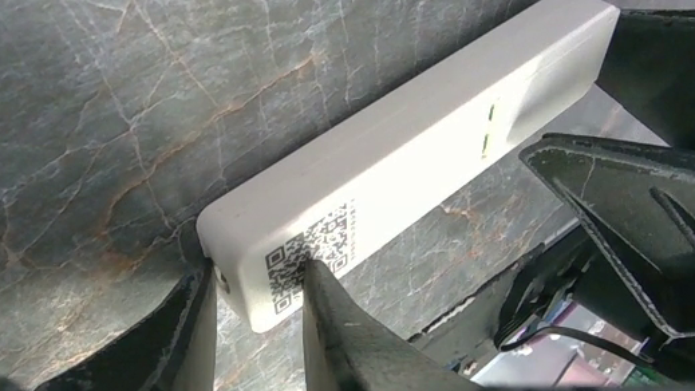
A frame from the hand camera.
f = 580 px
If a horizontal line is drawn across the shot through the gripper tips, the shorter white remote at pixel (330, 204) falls above it.
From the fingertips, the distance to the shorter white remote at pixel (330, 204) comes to 0.03 metres.
